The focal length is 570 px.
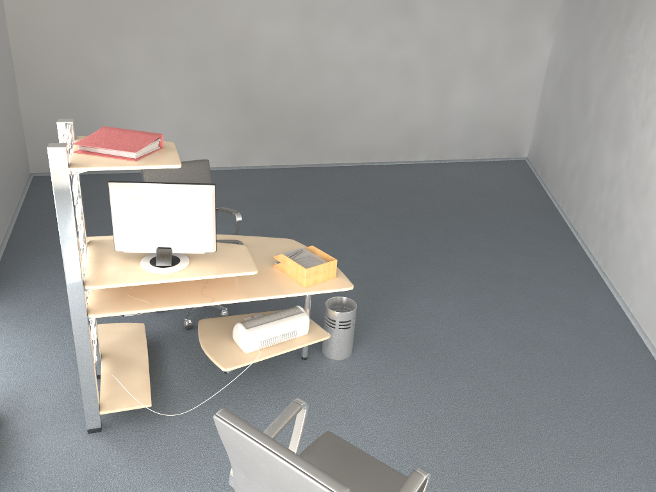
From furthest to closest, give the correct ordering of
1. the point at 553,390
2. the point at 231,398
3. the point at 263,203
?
1. the point at 263,203
2. the point at 553,390
3. the point at 231,398

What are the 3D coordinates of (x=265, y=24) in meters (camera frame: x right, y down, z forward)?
(-0.75, -2.66, 6.82)

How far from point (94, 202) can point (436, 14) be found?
4894mm

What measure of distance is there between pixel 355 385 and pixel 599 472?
56.0 inches

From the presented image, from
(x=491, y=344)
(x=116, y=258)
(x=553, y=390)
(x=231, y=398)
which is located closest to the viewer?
(x=116, y=258)

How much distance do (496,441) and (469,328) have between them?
3.82ft

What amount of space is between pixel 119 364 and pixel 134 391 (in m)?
0.28

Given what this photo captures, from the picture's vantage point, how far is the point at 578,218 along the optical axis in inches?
242

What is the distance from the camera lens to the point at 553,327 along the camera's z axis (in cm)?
436

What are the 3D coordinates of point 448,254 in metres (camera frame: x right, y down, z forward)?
(1.16, 0.08, 5.44)

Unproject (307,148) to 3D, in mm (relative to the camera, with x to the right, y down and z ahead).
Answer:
(-272, -1317, 7656)

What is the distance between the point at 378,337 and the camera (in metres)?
4.07

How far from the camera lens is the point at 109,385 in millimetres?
3197

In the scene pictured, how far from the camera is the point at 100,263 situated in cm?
291

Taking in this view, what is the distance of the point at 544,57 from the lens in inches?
325

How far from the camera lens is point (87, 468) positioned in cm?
283

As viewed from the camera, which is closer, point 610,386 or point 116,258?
point 116,258

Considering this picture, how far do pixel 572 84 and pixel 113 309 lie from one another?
624cm

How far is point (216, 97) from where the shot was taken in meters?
6.99

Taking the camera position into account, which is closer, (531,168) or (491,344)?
(491,344)

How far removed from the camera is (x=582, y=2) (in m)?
6.97

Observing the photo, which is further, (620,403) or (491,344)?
(491,344)

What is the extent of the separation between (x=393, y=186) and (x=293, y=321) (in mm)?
4144
